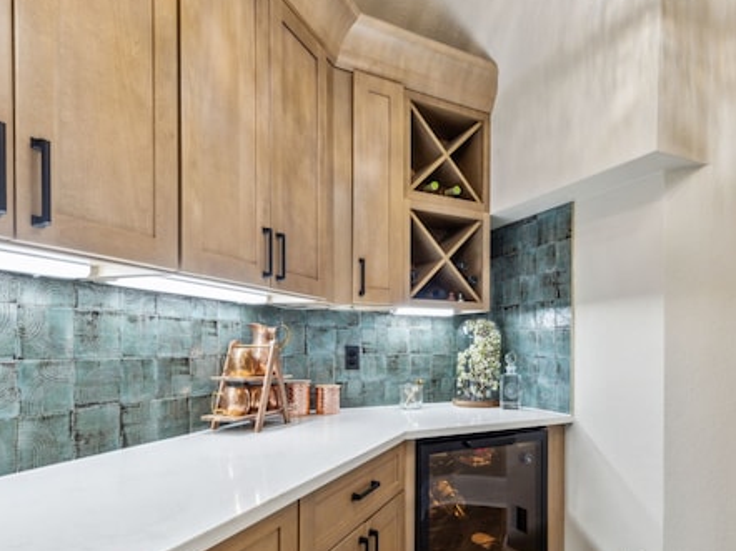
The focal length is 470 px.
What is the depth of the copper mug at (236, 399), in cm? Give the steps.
Endpoints: (218, 403), (250, 403)
Actual size ~ 11.5 cm
Size in pixels = 250 - 218 = 32 px
Distance = focal length * actual size / size in pixels = 470 * 11.5 / 32 = 168.9 cm
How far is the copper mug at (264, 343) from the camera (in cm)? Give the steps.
Endpoints: (261, 323), (261, 375)
Actual size ~ 19.6 cm
Size in pixels = 375 - 323 = 52 px
Distance = focal length * actual size / size in pixels = 470 * 19.6 / 52 = 177.2 cm
